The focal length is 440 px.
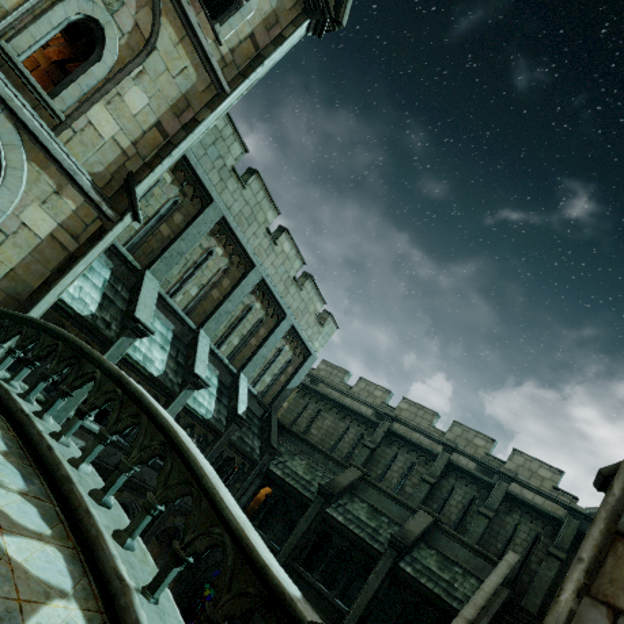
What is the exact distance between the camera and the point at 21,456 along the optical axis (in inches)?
193

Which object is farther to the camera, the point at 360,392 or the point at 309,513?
the point at 360,392

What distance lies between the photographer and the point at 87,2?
915 centimetres

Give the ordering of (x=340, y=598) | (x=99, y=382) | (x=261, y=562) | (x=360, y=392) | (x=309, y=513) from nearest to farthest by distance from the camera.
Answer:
(x=261, y=562), (x=99, y=382), (x=309, y=513), (x=340, y=598), (x=360, y=392)

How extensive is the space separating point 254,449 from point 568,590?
17683 mm

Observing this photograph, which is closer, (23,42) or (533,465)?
(23,42)

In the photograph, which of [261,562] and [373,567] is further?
[373,567]

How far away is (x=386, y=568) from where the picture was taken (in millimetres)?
14952

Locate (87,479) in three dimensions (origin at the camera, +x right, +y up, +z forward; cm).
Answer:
(-271, -203, 491)

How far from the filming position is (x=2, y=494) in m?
3.83

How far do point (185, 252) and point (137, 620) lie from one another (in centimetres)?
1273

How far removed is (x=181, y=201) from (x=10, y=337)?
26.7 ft

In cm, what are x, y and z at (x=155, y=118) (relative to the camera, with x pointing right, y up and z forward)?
(-377, 452, 1071)

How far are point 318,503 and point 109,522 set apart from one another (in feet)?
47.4

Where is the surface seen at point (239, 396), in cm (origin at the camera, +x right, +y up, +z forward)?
(-305, -359, 1767)

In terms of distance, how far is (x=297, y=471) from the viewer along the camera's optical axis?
1935 centimetres

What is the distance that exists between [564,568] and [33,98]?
23022mm

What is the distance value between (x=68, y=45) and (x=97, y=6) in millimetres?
6234

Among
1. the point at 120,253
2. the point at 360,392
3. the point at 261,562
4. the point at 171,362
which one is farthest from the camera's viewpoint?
the point at 360,392

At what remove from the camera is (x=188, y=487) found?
4.28m

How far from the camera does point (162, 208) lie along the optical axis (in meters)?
14.0

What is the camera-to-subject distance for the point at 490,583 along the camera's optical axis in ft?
43.7

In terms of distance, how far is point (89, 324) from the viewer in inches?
462
